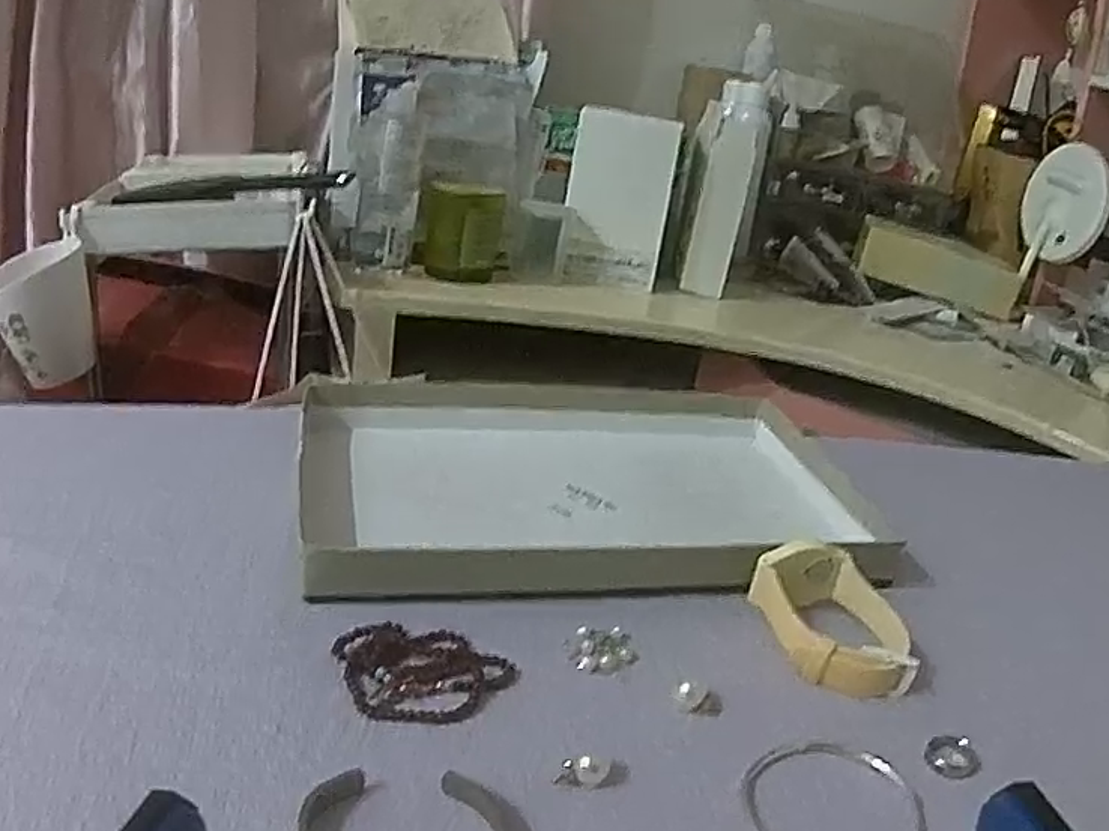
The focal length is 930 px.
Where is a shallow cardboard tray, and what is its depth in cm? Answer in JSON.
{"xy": [430, 489], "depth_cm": 48.5}
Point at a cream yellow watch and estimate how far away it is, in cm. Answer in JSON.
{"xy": [797, 576], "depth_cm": 41.8}
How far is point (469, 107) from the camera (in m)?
0.847
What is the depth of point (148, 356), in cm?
76.6
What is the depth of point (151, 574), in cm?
37.9
